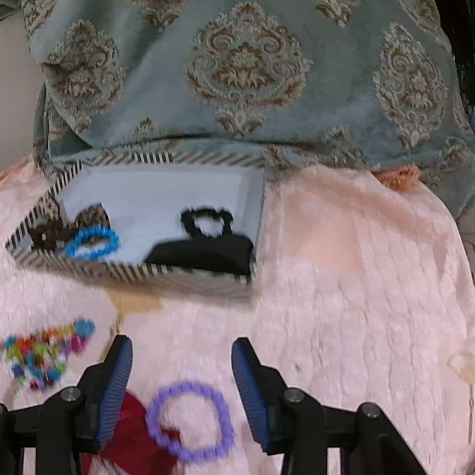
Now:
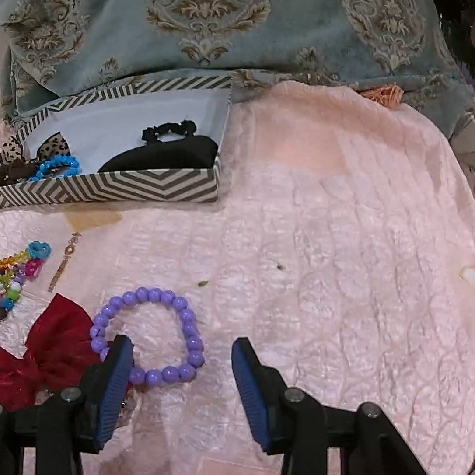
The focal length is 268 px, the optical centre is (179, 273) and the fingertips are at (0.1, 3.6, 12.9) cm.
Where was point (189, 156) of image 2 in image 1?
[229, 261]
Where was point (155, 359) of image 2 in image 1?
[194, 438]
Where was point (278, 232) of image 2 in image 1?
[298, 335]
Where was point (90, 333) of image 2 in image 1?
[145, 419]
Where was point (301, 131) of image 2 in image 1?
[325, 223]
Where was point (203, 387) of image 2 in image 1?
[233, 462]
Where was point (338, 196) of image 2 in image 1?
[352, 299]
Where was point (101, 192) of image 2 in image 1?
[144, 279]
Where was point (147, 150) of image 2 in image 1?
[190, 247]
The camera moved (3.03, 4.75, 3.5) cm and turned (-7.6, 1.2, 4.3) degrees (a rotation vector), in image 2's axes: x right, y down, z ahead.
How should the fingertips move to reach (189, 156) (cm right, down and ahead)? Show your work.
In image 1: (229, 261)
Lens distortion: too large to triangulate
Depth by eye ≈ 20.0 cm
Right of the camera ≈ 0.8 cm
Down from the camera ≈ -9.4 cm
From the fingertips = (right, down, depth) - fingertips = (0.8, -9.4, 20.0) - (0.1, 3.6, 12.9) = (0.7, -13.0, 7.1) cm
Between the fingers? no
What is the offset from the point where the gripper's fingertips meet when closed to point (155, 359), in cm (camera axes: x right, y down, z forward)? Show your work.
In image 1: (194, 438)
Lens distortion: too large to triangulate
Depth by eye ≈ 15.0 cm
Right of the camera ≈ -1.4 cm
Down from the camera ≈ 5.0 cm
From the fingertips = (right, down, depth) - fingertips = (-1.4, 5.0, 15.0) - (0.1, 3.6, 12.9) = (-1.5, 1.4, 2.1) cm
Between the fingers? no
